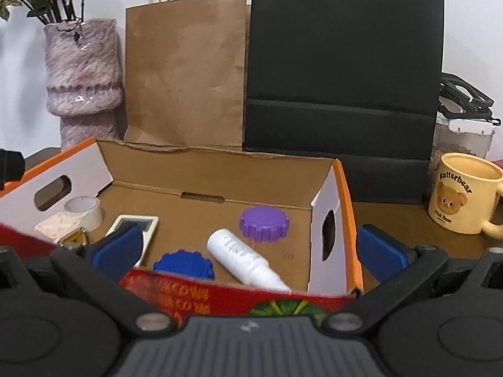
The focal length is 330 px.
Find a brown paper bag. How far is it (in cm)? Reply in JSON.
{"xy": [184, 77], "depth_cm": 46.0}
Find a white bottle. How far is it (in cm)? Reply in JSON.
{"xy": [242, 259], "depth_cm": 26.3}
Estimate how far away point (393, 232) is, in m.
0.351
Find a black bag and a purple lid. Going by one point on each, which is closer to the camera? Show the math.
Black bag: at (342, 59), depth ≈ 38.2 cm
Purple lid: at (263, 222), depth ≈ 33.7 cm
Comparison: 33.7 < 38.2
Closer to the camera: purple lid
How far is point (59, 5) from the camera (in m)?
0.426
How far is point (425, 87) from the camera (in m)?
0.369
